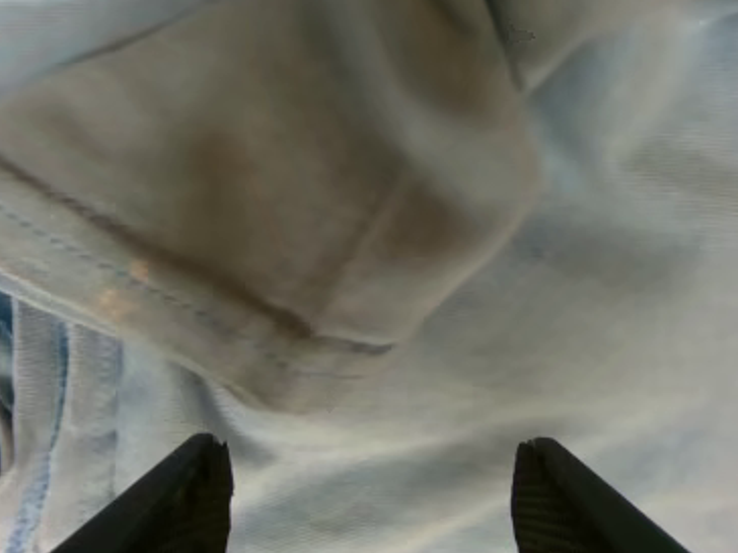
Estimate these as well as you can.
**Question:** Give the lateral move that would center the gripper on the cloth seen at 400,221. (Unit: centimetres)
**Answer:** Right: 0.7cm.

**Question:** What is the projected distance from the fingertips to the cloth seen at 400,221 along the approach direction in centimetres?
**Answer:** About 6.2cm.

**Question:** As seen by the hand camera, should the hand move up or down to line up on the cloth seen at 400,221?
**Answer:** Up.

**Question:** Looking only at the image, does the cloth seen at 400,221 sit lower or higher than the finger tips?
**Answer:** Higher.

